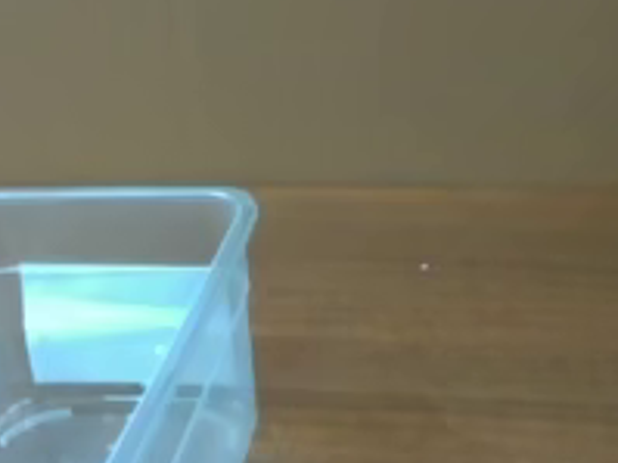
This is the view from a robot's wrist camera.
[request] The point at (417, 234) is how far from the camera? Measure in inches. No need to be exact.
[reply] 22 inches
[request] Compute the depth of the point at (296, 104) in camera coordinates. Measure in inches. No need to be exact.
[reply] 25 inches
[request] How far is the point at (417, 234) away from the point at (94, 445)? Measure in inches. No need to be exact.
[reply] 9 inches
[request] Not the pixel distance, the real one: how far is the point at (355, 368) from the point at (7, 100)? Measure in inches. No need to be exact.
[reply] 13 inches
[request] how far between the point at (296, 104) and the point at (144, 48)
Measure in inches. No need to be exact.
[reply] 4 inches
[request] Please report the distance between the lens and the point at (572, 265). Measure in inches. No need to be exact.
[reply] 20 inches
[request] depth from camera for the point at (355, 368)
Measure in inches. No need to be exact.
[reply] 18 inches
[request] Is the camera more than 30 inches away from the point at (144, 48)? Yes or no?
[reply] no
